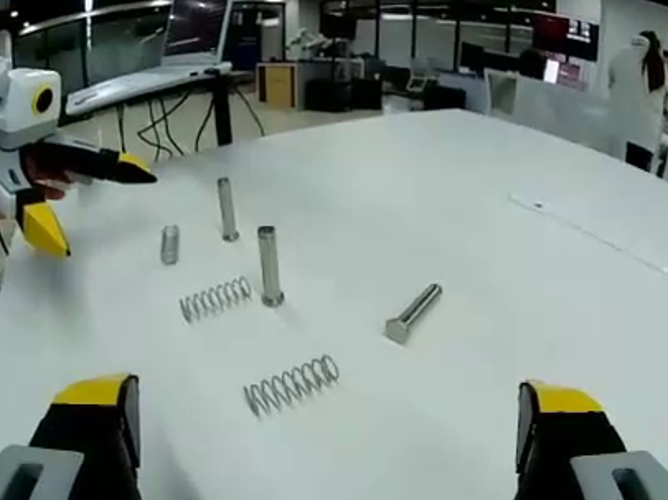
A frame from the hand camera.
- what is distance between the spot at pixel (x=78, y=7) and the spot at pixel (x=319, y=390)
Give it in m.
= 6.79
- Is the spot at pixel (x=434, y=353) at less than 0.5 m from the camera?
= yes
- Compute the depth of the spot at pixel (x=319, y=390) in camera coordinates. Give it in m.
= 0.18
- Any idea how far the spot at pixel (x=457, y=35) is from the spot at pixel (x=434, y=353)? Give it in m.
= 6.29
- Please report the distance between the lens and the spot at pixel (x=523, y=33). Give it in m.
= 4.26
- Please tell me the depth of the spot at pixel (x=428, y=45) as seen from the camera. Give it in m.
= 5.18
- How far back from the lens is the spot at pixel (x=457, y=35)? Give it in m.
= 4.87
